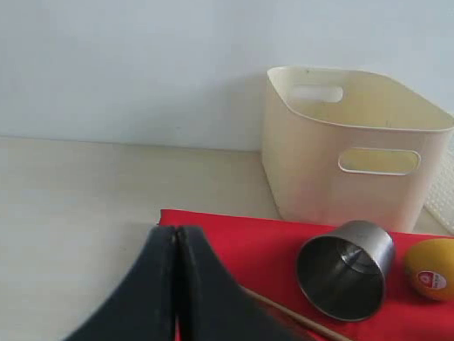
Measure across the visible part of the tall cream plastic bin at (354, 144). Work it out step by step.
Real span ≈ 21.8 cm
Opposite edges: (263, 140), (440, 156)
Span in the image = √((440 - 263)² + (156 - 140)²) = 178 px
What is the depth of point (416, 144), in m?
0.429
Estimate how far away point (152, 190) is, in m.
0.564
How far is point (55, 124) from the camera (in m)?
0.689
